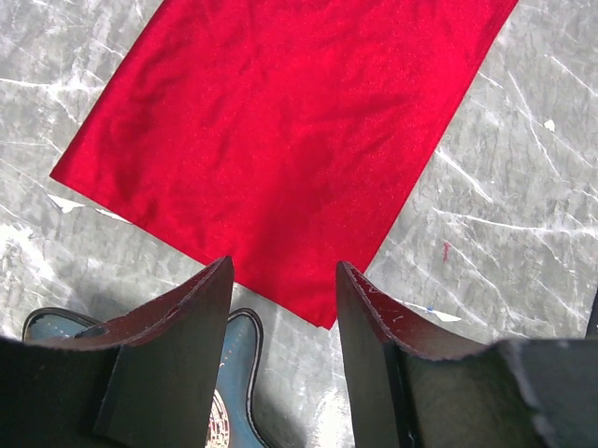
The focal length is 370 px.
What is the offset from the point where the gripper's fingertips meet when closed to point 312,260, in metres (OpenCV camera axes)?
(0.017, 0.008, 0.127)

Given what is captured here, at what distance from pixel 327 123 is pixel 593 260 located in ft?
0.79

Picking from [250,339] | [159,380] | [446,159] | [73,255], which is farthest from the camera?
[446,159]

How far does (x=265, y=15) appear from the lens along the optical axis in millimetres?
284

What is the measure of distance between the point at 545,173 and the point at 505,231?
0.194 ft

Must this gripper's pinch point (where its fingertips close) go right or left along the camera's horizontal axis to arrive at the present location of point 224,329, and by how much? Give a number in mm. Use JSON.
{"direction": "left", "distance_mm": 22}

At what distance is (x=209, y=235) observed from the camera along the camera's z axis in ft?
0.90

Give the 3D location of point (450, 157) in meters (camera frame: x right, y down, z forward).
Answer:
(0.121, -0.055, 0.289)

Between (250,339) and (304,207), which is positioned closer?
(250,339)

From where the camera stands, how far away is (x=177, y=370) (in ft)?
0.28

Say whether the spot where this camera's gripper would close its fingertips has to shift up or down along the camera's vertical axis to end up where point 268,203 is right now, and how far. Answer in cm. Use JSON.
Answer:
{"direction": "up", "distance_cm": 3.5}

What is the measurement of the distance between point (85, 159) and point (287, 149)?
151mm

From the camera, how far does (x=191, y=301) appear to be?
98mm

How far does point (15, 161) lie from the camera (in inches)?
10.56

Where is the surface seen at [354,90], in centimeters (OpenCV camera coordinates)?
(4.4, -10.6, 28.5)

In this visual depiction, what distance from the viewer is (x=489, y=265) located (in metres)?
0.29

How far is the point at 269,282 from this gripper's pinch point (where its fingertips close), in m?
0.13

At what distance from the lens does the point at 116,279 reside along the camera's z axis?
0.27 metres

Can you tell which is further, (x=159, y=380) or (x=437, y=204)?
(x=437, y=204)

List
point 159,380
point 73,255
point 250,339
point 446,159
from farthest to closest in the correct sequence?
point 446,159 > point 73,255 > point 250,339 > point 159,380

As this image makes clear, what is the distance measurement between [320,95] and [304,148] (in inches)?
1.74

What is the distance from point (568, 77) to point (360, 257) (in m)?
0.23

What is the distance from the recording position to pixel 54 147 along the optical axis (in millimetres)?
271

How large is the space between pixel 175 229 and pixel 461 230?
0.723ft

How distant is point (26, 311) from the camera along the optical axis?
263 millimetres

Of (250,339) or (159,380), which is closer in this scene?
(159,380)

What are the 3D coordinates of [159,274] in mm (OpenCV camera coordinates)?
(-103, 36, 271)
